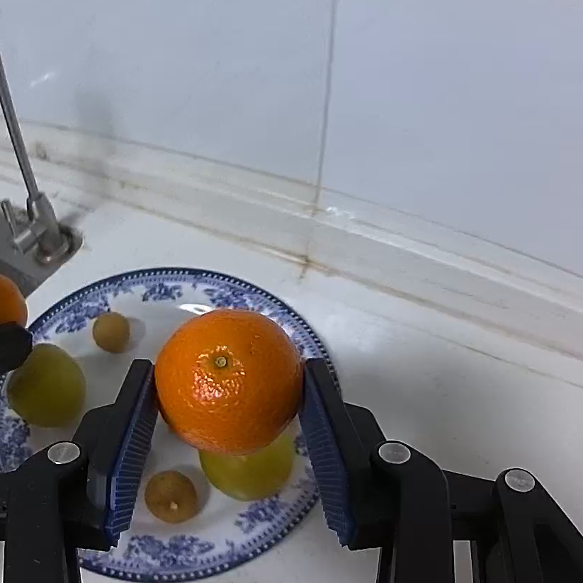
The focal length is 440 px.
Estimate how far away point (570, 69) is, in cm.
17.6
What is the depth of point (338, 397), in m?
0.099
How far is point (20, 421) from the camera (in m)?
0.236
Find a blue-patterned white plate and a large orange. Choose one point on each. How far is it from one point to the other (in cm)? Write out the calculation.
Blue-patterned white plate: at (230, 531), depth ~ 18.9 cm
Large orange: at (230, 371), depth ~ 10.2 cm
Difference in the image plane ~ 11.3 cm
Depth difference = 18.9 - 10.2 = 8.7 cm
Straight-line distance = sqrt(difference in the image plane**2 + depth difference**2) = sqrt(11.3**2 + 8.7**2) = 14.3 cm
